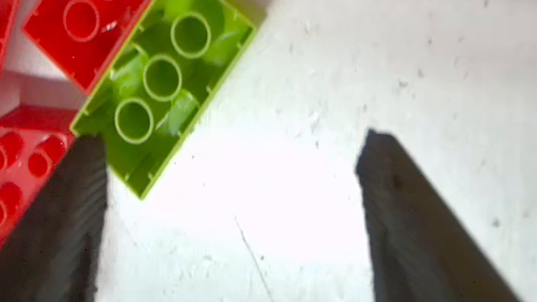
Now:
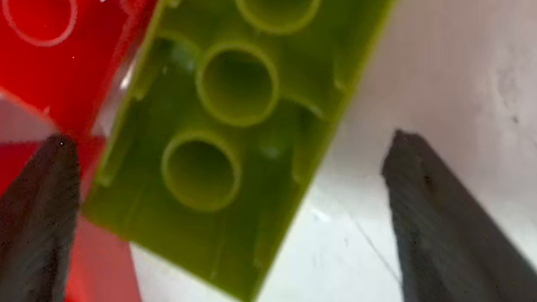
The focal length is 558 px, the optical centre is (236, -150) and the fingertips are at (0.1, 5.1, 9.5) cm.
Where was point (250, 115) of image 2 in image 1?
[164, 96]
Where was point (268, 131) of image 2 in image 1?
[170, 106]
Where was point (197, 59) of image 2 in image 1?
[145, 62]
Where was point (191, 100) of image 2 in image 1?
[138, 82]
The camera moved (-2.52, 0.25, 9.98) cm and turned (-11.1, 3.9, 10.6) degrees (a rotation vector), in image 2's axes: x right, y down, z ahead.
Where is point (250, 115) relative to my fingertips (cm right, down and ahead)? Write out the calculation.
Match in image 1: (164, 96)
Lens distortion: small, but non-square pixels can throw off triangulation
Depth ≈ 9.1 cm
Right of the camera ≈ 0.2 cm
Down from the camera ≈ 4.0 cm
From the fingertips = (right, down, depth) − fingertips = (0.2, 4.0, 9.1) − (0.1, 5.1, 9.5) = (0.1, -1.1, -0.4) cm
Would closing now pinch that exact spot? maybe
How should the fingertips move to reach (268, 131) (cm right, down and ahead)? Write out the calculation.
Match in image 1: (170, 106)
Lens distortion: small, but non-square pixels can throw off triangulation
Depth ≈ 9.5 cm
Right of the camera ≈ 0.6 cm
Down from the camera ≈ 4.5 cm
From the fingertips = (right, down, depth) − fingertips = (0.6, 4.5, 9.5) − (0.1, 5.1, 9.5) = (0.5, -0.6, 0.0) cm
Would closing now pinch that exact spot? yes
